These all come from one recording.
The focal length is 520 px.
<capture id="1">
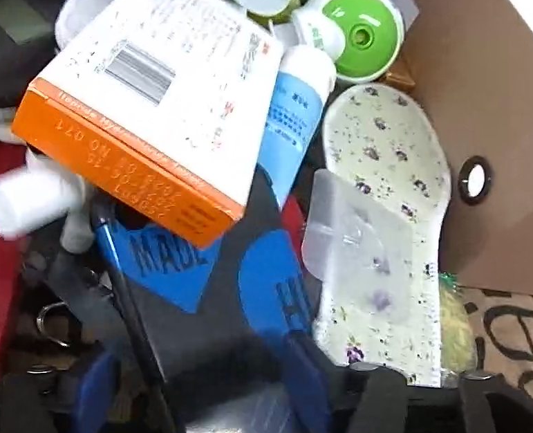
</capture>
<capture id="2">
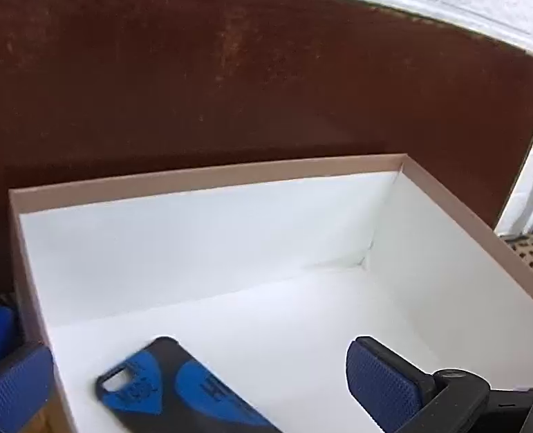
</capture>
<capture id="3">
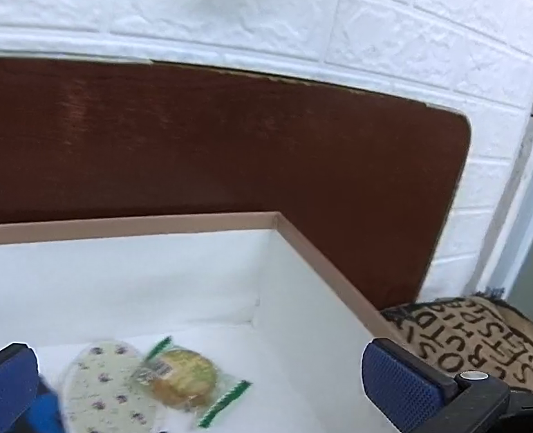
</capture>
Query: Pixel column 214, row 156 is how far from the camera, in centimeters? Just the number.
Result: 38.9
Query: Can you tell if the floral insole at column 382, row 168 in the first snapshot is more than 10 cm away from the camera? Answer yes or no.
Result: Yes
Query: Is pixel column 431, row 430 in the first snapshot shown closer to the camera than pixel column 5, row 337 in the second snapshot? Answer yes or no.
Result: Yes
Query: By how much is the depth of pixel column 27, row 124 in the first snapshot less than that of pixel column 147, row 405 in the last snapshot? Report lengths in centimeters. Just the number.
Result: 23.0
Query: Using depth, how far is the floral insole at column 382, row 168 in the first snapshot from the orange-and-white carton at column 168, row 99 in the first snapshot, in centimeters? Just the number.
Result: 13.1
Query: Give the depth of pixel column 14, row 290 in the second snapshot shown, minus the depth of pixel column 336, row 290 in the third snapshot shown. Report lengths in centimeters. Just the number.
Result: -7.3
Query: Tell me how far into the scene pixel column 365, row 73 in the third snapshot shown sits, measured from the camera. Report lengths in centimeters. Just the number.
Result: 47.7
